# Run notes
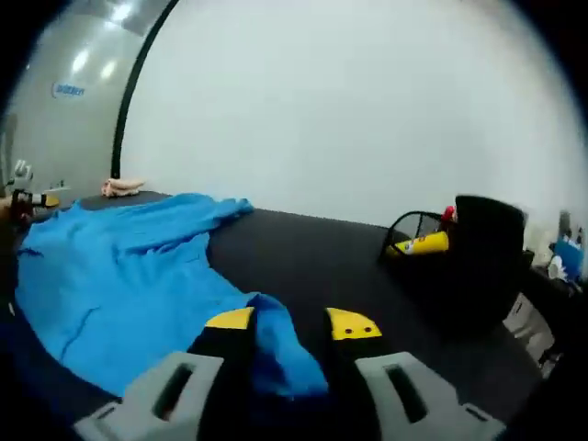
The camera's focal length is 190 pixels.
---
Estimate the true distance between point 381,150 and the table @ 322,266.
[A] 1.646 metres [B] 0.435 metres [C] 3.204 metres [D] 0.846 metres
[B]
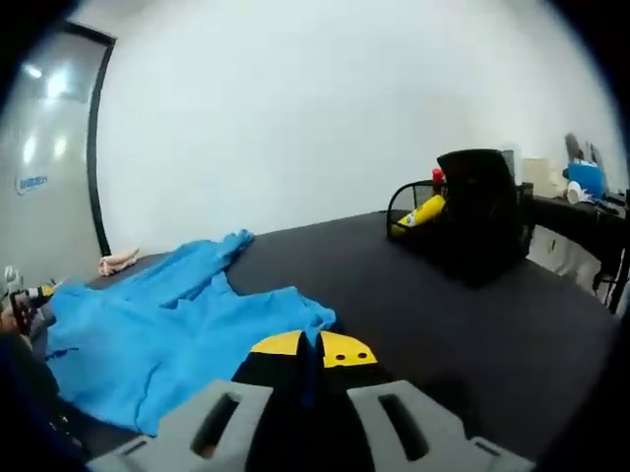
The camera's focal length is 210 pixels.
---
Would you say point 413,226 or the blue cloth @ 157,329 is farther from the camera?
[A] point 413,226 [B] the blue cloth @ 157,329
[A]
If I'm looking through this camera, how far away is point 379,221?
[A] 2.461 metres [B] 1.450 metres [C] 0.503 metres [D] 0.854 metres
[C]
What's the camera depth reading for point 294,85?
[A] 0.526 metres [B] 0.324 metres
[A]
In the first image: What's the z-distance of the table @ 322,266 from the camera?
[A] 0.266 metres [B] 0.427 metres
[A]
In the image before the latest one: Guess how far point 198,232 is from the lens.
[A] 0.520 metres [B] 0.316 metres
[B]
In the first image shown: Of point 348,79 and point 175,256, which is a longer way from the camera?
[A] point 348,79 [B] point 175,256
[A]
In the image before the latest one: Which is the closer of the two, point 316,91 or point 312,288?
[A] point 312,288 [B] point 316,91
[A]
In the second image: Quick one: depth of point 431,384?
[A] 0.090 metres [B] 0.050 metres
[A]
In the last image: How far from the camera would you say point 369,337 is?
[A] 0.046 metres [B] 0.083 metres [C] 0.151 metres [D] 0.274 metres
[C]
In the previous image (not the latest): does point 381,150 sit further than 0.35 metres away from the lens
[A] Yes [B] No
[A]
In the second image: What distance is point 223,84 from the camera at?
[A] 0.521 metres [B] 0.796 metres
[A]
